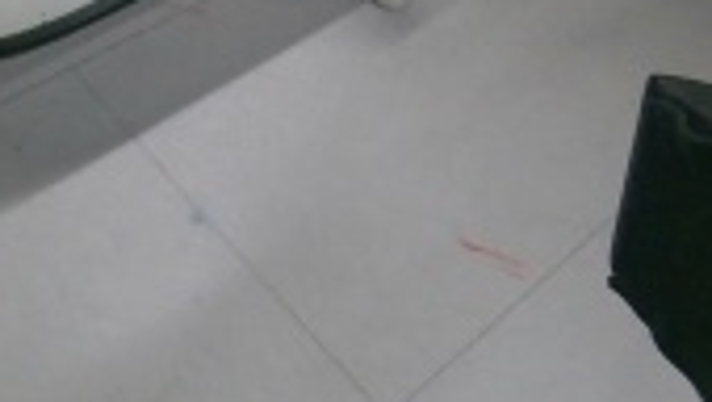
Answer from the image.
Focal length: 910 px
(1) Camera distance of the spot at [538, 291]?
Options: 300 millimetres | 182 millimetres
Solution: 182 millimetres
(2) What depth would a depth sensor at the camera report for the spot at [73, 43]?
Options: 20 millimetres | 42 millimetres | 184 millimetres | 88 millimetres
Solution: 184 millimetres
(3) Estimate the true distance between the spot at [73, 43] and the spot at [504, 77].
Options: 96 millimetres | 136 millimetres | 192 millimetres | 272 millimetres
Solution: 96 millimetres
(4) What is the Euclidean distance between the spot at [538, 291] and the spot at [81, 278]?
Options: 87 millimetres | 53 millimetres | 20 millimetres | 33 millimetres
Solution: 87 millimetres
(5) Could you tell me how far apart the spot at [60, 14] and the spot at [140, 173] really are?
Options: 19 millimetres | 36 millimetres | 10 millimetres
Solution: 36 millimetres
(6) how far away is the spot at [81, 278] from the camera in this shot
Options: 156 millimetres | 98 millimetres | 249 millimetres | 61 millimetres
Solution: 156 millimetres
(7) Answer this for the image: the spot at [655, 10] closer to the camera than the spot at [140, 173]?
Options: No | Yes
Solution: No
